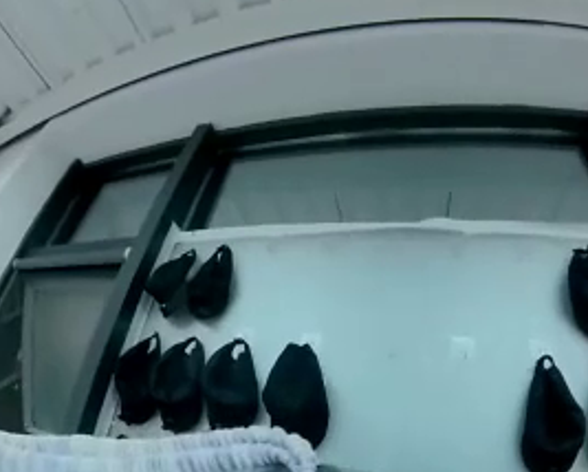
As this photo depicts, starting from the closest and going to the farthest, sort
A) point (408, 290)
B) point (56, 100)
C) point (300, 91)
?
point (408, 290) → point (300, 91) → point (56, 100)

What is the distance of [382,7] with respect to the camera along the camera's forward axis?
117.5cm

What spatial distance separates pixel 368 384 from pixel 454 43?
118.1cm

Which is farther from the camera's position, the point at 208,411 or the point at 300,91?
the point at 300,91

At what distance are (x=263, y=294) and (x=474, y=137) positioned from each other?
41.95 inches

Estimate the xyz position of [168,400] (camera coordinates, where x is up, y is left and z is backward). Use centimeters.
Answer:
(-40.9, 32.8, -75.4)

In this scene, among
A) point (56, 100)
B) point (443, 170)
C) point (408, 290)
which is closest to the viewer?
point (408, 290)

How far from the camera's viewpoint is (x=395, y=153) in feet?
4.465

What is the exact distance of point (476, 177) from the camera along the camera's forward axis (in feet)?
3.846

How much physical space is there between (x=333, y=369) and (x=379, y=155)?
93.2 centimetres

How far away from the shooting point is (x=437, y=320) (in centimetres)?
79.0

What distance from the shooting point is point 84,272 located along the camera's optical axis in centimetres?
131.3

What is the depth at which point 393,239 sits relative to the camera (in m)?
0.990

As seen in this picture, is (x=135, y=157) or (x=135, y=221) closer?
(x=135, y=221)

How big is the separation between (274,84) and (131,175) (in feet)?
3.321

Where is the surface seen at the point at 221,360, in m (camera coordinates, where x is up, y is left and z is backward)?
(-0.320, 0.194, -0.818)

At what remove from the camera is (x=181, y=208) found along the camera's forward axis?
131.8cm

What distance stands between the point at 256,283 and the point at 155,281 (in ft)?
1.079

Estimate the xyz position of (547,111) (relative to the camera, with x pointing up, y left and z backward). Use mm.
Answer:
(537, -990, -1135)

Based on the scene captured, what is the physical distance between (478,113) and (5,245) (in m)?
2.246

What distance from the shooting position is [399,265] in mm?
926

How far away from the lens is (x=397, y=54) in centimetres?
116.8

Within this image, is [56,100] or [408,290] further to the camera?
[56,100]
